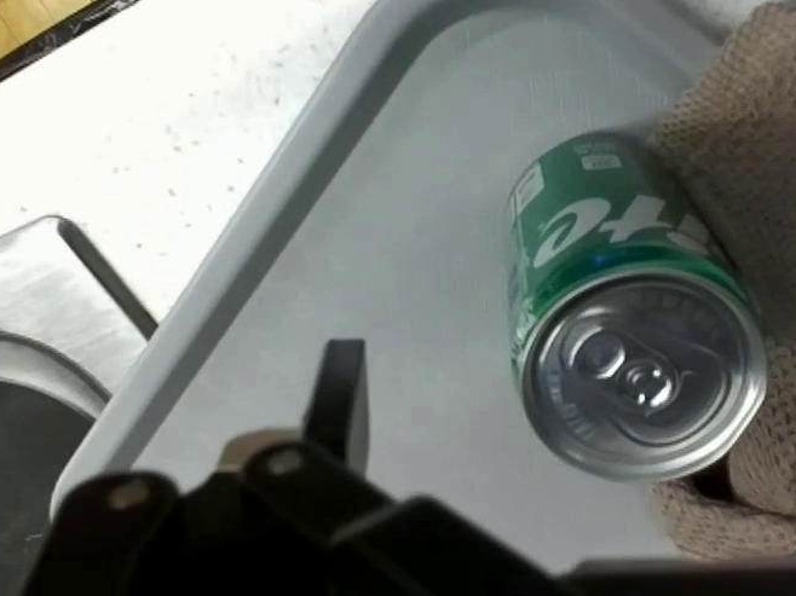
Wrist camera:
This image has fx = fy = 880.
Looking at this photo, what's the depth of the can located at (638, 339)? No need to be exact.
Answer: The depth is 19 cm.
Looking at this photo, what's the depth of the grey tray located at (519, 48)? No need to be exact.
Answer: The depth is 27 cm.
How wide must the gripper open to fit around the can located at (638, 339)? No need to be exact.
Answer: Roughly 5 cm.
